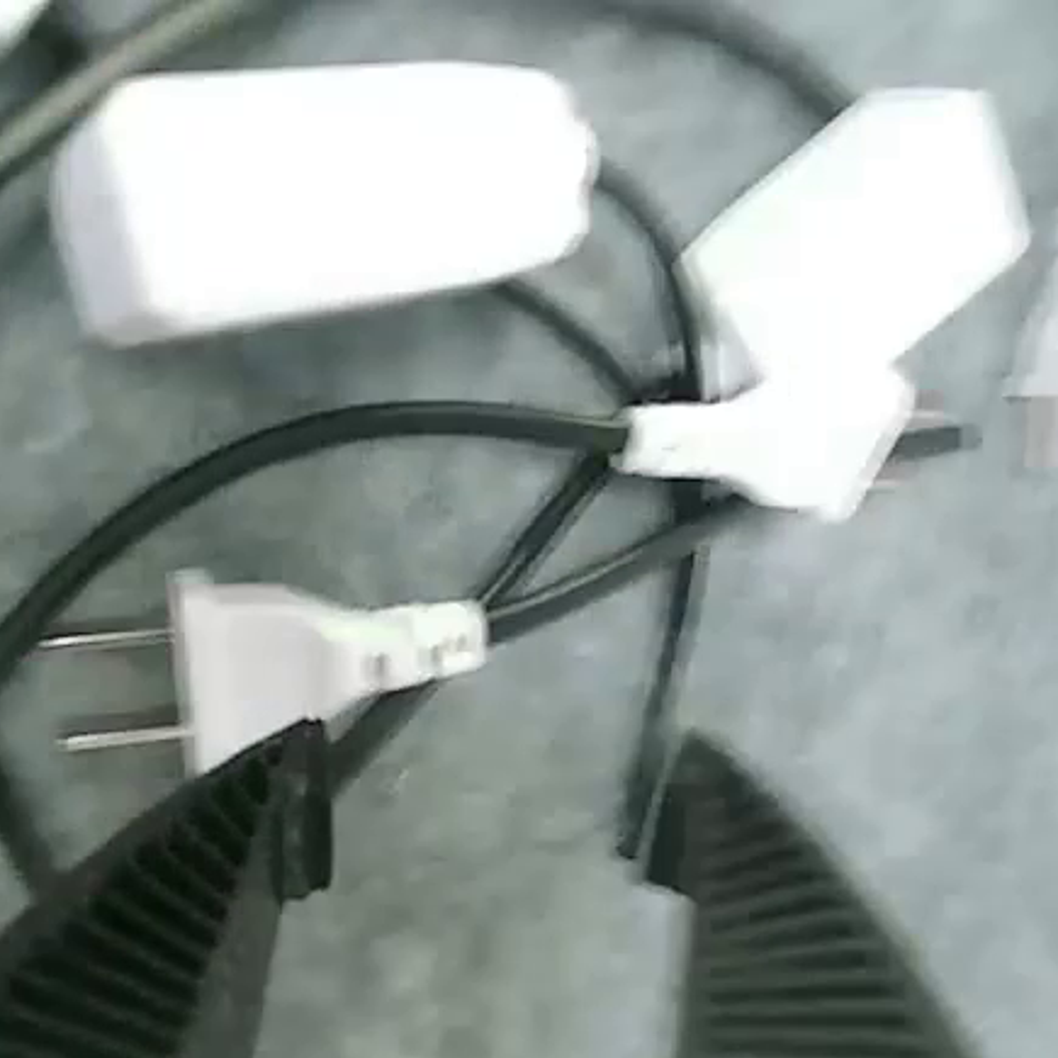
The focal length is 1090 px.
Would the small white plug at (801, 443) make it through a 0.039 m-wide passage? (yes/no)
Yes.
Estimate, in the real 3D scene, the distance from the small white plug at (801, 443) to the white plastic plug at (222, 200).
0.107 m.
How much distance separates the camera from the white plastic plug at (222, 200)?
0.099 m.
